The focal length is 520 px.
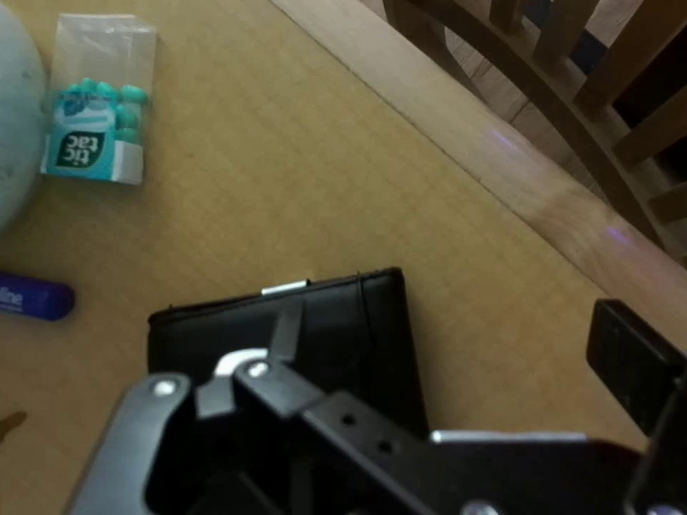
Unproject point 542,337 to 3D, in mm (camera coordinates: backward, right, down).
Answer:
(-197, 75, 30)

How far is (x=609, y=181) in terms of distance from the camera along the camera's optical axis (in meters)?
0.396

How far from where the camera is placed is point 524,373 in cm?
19.9

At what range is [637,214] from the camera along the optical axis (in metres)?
0.384

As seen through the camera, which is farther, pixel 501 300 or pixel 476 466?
pixel 501 300

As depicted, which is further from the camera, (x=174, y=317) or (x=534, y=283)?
(x=174, y=317)

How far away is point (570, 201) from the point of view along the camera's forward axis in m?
0.195

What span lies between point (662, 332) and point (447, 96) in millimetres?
117

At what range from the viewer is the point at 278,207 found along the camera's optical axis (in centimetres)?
22.5

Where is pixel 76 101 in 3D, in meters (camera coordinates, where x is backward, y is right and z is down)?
(-0.231, -0.117, -0.068)

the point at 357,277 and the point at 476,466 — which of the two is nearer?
the point at 476,466

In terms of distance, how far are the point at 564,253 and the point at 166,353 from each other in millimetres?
160

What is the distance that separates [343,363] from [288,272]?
0.051 metres

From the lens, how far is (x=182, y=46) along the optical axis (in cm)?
23.6

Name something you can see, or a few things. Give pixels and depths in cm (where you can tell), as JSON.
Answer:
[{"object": "black wallet", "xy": [333, 329], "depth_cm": 19.5}, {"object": "blue Vaseline lip balm", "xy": [6, 293], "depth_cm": 24.2}, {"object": "clear Tic Tac box", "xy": [99, 100]}, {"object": "silvery strip", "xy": [286, 287], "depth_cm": 21.6}, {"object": "wooden table", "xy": [229, 179], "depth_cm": 23.1}]

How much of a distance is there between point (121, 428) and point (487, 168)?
0.517 ft

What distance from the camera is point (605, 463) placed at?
89 millimetres

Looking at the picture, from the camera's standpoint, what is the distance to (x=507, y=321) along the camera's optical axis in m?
0.200
